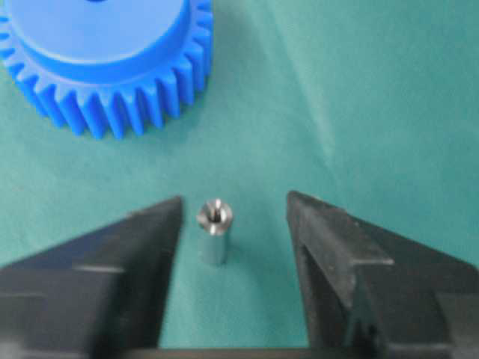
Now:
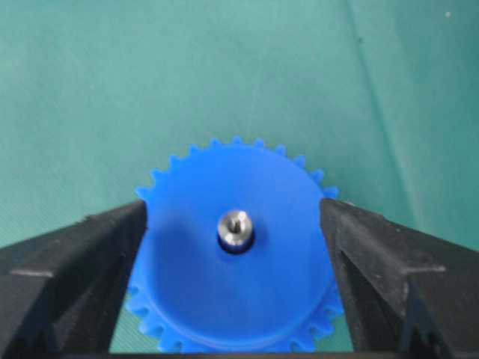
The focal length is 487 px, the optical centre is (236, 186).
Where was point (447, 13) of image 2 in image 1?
out of view
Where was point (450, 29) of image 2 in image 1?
out of view
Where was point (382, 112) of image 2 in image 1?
out of view
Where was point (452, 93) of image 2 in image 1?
out of view
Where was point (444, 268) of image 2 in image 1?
on the gripper
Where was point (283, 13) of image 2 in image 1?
out of view
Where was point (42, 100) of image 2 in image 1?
out of view
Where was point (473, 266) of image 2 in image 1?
on the gripper
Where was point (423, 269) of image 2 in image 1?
on the gripper
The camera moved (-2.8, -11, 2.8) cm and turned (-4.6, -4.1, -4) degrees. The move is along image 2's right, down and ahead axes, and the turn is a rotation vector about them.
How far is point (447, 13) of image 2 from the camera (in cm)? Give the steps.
Same point in image 1: out of view, so can't triangulate
Depth by eye ≈ 23.0 cm
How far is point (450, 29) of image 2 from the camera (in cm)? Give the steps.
Same point in image 1: out of view, so can't triangulate
Depth by eye ≈ 22.7 cm
